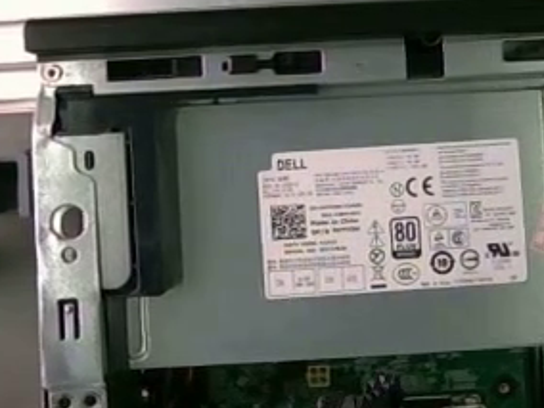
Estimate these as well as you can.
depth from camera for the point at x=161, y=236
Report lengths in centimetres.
About 21.7 centimetres
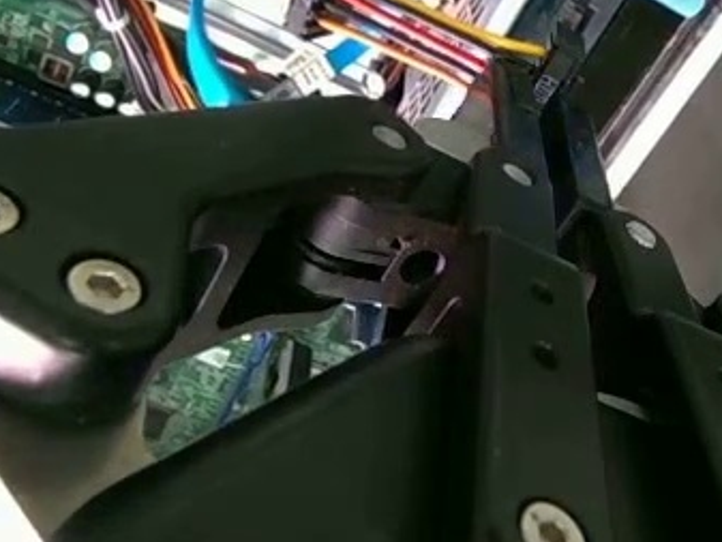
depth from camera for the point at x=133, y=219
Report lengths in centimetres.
About 8.0 centimetres
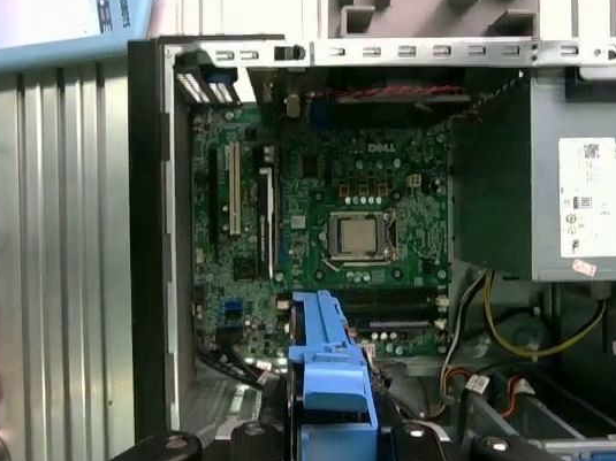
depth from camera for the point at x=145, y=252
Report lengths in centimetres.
About 27.8 centimetres
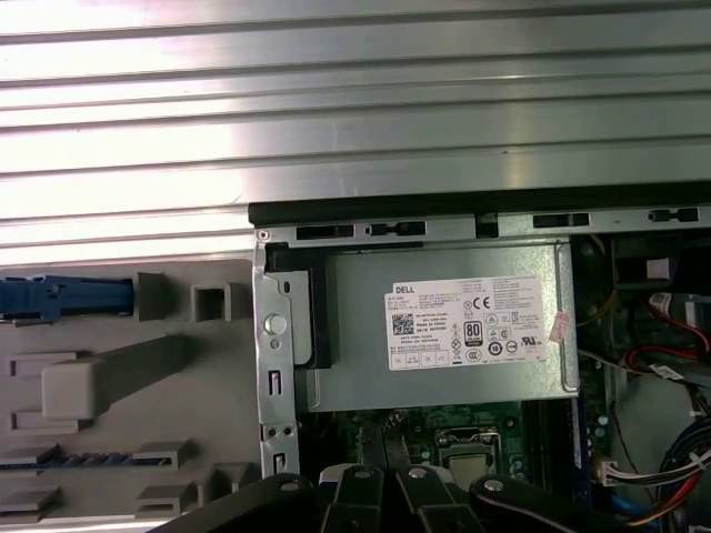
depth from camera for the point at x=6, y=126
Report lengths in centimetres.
About 37.4 centimetres
